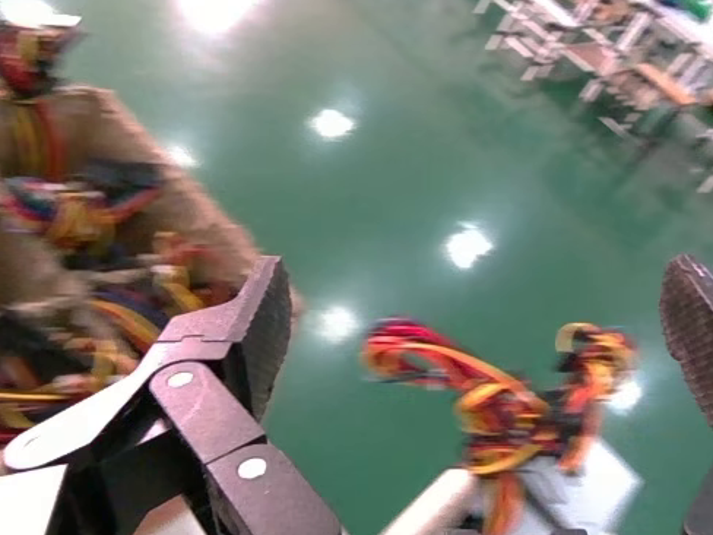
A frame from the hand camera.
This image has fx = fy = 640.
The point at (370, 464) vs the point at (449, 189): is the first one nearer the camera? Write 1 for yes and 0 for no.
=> 1
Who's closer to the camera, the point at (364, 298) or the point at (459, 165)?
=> That's the point at (364, 298).
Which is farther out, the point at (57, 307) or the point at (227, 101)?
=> The point at (227, 101), by depth.
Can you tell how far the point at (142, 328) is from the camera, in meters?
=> Depth: 0.40 m.
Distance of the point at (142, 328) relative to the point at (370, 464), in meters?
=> About 1.39 m.
